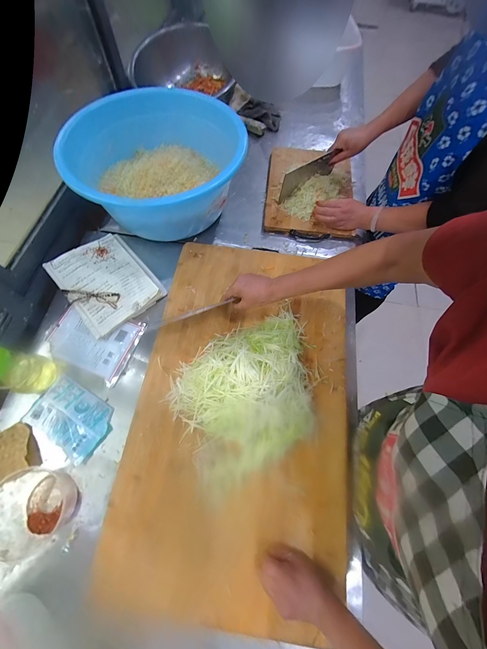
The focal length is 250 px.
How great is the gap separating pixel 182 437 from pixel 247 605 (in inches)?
11.88

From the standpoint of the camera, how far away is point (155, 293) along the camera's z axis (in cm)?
64.2

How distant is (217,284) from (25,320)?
0.48 meters

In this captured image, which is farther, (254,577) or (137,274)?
(137,274)

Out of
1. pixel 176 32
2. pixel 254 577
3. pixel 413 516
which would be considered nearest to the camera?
pixel 413 516

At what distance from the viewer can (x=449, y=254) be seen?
10.61 inches

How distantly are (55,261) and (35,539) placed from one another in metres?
0.61

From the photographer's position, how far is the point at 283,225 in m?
0.75

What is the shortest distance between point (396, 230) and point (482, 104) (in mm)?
259

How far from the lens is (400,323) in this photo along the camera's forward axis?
134.7cm

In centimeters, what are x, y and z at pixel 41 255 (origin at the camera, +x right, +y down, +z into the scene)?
(-51.9, -17.7, 64.4)

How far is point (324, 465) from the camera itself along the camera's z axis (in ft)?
1.70

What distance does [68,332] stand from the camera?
0.63 metres

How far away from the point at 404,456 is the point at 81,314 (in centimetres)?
69.8

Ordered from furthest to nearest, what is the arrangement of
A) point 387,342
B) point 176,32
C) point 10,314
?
1. point 387,342
2. point 176,32
3. point 10,314

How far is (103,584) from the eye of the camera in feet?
1.42

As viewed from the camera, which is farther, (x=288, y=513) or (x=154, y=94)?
(x=154, y=94)

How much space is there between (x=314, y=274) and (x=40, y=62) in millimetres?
1116

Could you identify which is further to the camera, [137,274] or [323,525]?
[137,274]

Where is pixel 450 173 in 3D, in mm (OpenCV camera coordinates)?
(444, -325, 540)

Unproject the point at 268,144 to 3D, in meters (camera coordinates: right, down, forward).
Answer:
(0.092, -0.678, 0.944)

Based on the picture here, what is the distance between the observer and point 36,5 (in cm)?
67.4

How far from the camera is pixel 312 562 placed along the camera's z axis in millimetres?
455
